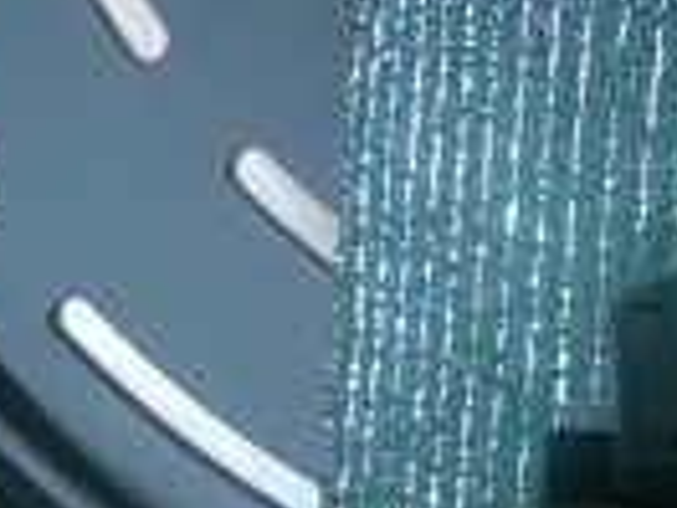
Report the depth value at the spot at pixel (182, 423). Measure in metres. 0.202 metres.
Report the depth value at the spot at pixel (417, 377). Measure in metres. 0.170 metres.
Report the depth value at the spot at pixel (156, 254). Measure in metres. 0.202 metres.
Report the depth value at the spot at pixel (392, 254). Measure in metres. 0.175 metres.
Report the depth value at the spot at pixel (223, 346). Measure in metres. 0.200 metres.
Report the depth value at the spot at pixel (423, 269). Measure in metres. 0.169 metres.
